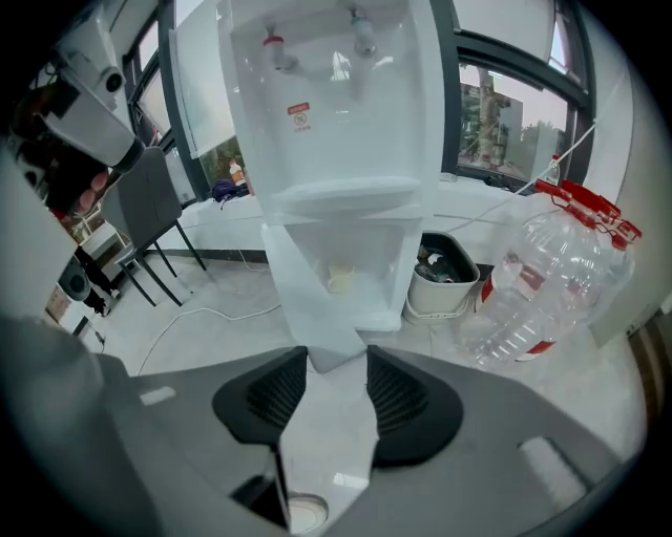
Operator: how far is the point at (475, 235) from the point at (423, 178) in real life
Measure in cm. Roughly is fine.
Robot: About 50 cm.
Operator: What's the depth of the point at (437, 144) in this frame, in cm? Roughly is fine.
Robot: About 16 cm.
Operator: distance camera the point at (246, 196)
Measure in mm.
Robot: About 678 mm.
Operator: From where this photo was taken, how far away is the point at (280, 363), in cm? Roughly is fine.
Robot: About 8 cm.
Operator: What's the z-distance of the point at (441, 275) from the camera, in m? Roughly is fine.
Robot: About 0.45 m.
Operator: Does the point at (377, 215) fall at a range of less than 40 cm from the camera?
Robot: Yes.
